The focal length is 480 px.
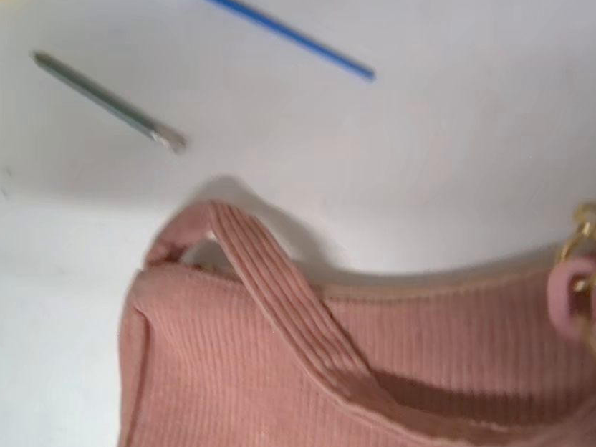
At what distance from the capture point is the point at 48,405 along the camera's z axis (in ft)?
0.955

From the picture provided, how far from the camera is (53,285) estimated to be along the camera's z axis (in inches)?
11.99

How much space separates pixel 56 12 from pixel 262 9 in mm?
175

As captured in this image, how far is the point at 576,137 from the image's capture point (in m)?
0.185

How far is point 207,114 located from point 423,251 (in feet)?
0.438

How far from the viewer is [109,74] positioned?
305 mm

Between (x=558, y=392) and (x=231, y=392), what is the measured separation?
132 mm

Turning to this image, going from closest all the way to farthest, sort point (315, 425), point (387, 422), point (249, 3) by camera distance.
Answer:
1. point (387, 422)
2. point (315, 425)
3. point (249, 3)

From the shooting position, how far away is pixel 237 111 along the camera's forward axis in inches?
10.05

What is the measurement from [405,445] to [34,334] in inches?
10.04

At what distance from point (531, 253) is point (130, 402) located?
18.6 cm

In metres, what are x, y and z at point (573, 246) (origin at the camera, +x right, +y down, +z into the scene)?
(0.093, 0.009, 0.176)

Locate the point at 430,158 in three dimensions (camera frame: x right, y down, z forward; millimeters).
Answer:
(53, -23, 207)

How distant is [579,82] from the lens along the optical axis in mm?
188

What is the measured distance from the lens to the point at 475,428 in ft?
0.552

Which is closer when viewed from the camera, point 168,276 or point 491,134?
point 491,134

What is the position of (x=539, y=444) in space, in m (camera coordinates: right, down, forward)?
(0.073, 0.064, 0.149)

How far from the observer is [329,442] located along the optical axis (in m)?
0.191

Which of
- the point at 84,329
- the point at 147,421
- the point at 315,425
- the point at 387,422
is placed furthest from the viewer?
the point at 84,329

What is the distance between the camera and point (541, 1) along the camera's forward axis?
0.198 meters

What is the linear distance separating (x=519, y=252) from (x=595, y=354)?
0.050 m

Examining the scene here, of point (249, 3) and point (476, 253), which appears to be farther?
point (249, 3)
